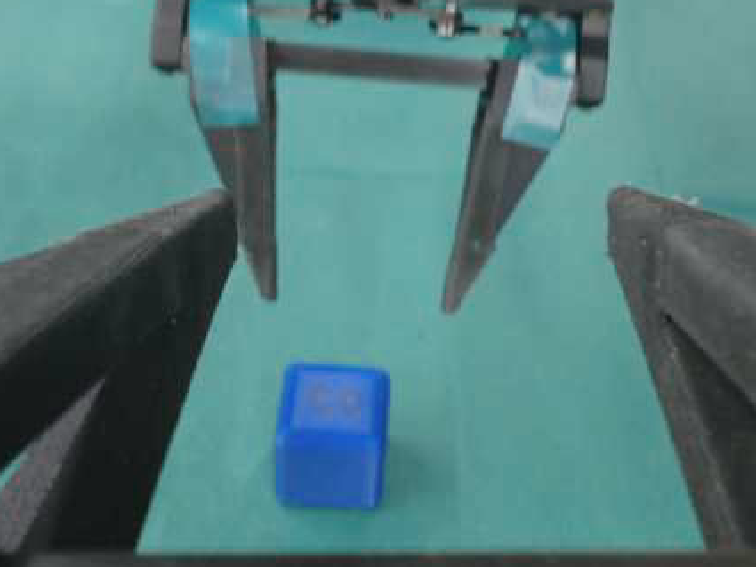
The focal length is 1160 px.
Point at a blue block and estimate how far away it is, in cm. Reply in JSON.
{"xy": [333, 407], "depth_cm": 41.0}
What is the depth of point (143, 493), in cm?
13.2
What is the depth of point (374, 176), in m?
0.58
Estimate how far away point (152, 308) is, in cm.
12.1
